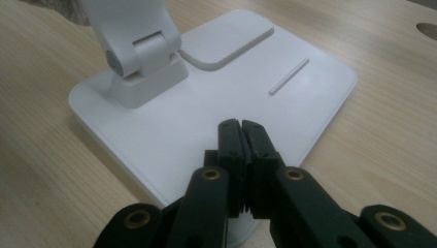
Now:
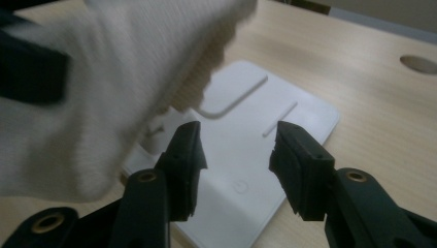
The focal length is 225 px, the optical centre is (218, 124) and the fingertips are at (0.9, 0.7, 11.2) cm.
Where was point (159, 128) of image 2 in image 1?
[135, 72]
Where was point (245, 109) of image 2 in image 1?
[248, 62]
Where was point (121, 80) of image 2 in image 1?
out of view
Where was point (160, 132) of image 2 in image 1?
[137, 78]
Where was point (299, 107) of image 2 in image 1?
[311, 66]
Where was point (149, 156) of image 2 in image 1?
[126, 110]
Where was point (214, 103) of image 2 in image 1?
[210, 53]
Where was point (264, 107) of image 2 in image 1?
[270, 62]
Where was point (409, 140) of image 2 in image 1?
[432, 110]
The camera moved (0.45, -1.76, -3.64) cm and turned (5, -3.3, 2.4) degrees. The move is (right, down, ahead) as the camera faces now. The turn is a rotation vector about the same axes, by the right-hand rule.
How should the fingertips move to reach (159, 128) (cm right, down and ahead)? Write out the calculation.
Same point in image 1: (135, 72)
Lens distortion: small
Without the rotation = (135, 72) rotated by (-5, 3.3, -2.4) degrees = (149, 96)
Disparity in y = 96 - 128 = -32 px
Pixels from centre = 96 - 124 = -28 px
Depth = (focal length · move down - pixels from centre · move ahead) / disparity = (225 · (-1.76) - (-28) · (-3.64)) / (-32) = (-396 - 101.92) / (-32) = -497.92 / (-32) = 15.6 cm
Right of the camera = (x - centre x) · depth / focal length = (159 - 218) · 15.6 / 225 = -4.1 cm
Down from the camera = (y - centre y) · depth / focal length = (128 - 124) · 15.6 / 225 = 0.3 cm
From the fingertips = (right, down, depth) - fingertips = (-4.1, 0.3, 15.6) - (0.9, 0.7, 11.2) = (-5.0, -0.4, 4.4) cm
Is that point where the fingertips would close? no
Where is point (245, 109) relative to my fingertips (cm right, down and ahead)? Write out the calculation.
Same point in image 1: (248, 62)
Lens distortion: small
Without the rotation = (248, 62) rotated by (-5, 3.3, -2.4) degrees = (258, 81)
Disparity in y = 81 - 109 = -28 px
Pixels from centre = 81 - 124 = -43 px
Depth = (focal length · move down - pixels from centre · move ahead) / disparity = (225 · (-1.76) - (-43) · (-3.64)) / (-28) = (-396 - 156.52) / (-28) = -552.52 / (-28) = 19.7 cm
Right of the camera = (x - centre x) · depth / focal length = (245 - 218) · 19.7 / 225 = 2.4 cm
Down from the camera = (y - centre y) · depth / focal length = (109 - 124) · 19.7 / 225 = -1.3 cm
From the fingertips = (right, down, depth) - fingertips = (2.4, -1.3, 19.7) - (0.9, 0.7, 11.2) = (1.5, -2.0, 8.5) cm
Is that point where the fingertips would close? no
